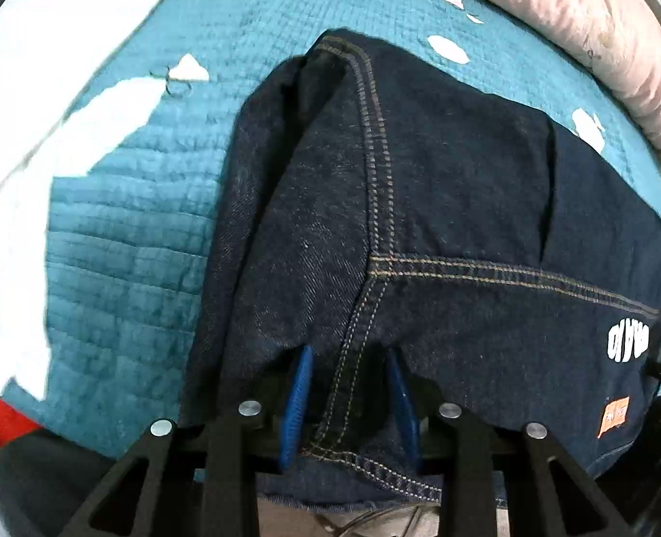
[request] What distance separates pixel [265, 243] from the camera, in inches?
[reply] 4.5 inches
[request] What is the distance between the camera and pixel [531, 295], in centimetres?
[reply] 13.1 centimetres
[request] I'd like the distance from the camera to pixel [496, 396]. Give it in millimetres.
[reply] 121 millimetres
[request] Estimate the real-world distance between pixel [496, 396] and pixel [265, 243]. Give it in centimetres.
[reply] 13.1 centimetres
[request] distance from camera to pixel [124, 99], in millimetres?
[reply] 142 millimetres
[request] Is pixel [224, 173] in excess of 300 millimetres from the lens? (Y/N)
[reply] N
